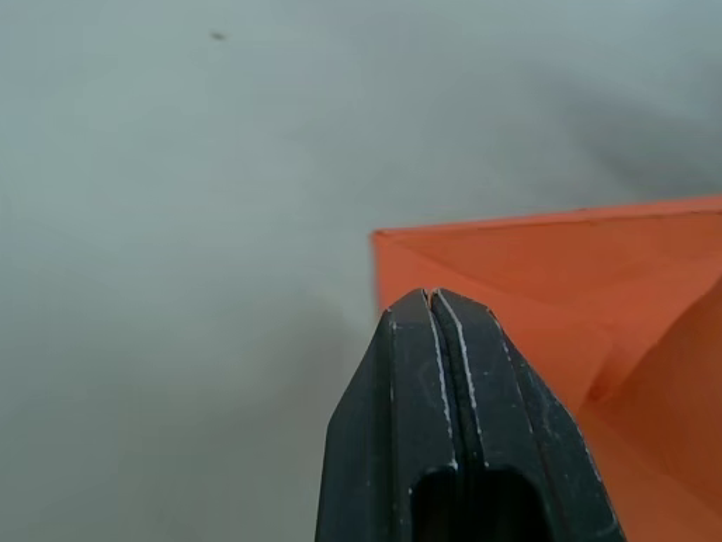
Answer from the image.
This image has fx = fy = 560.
Straight-line distance, the surface at (419, 330) to the surface at (556, 443): 2.2 cm.
Straight-line distance, the surface at (474, 306) to the surface at (455, 426): 2.4 cm.
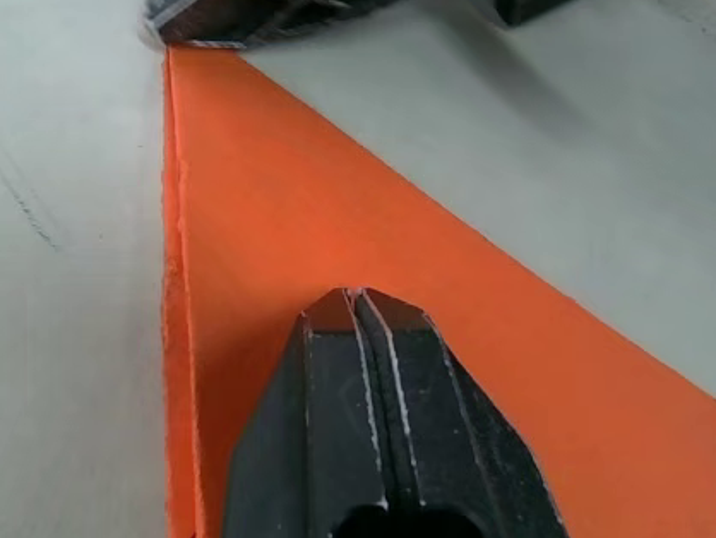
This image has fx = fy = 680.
Straight-line distance, the paper at pixel (319, 220) to the surface at (112, 261): 3.3 cm.
Straight-line distance, the surface at (293, 167) to the surface at (415, 113): 3.6 cm.
